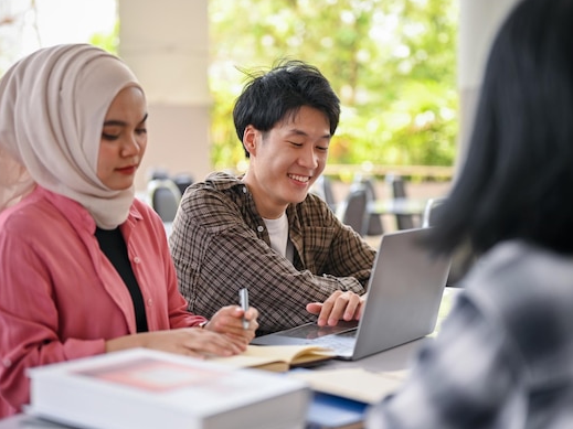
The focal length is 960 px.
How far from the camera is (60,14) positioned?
5.84 m

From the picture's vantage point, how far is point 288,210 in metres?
2.45

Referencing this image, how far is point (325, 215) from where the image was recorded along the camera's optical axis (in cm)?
250

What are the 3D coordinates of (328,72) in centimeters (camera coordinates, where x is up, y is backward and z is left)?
(218, -1473, -64)

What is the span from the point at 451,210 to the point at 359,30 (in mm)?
13931

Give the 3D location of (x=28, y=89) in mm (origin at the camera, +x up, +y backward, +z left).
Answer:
(212, -1640, 439)

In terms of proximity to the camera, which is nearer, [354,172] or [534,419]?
[534,419]

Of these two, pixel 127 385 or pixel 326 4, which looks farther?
pixel 326 4

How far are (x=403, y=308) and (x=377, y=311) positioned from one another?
0.34 feet

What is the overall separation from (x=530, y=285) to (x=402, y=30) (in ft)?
46.2

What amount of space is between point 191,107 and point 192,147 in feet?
1.19

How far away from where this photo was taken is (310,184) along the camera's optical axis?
7.77 feet

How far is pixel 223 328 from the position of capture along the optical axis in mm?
1677

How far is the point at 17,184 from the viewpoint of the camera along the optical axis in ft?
5.61

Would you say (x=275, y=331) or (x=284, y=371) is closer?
(x=284, y=371)

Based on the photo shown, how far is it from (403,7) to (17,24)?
31.3 feet

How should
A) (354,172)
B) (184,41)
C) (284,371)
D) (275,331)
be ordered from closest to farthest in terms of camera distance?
(284,371), (275,331), (184,41), (354,172)

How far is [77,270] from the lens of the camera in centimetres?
162

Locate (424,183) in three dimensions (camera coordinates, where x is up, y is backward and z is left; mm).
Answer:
(384, -11904, -1712)

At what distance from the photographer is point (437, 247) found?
1041 mm

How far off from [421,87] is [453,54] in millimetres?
1122

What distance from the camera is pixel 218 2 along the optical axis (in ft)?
48.6

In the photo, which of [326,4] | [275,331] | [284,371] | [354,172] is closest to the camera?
[284,371]
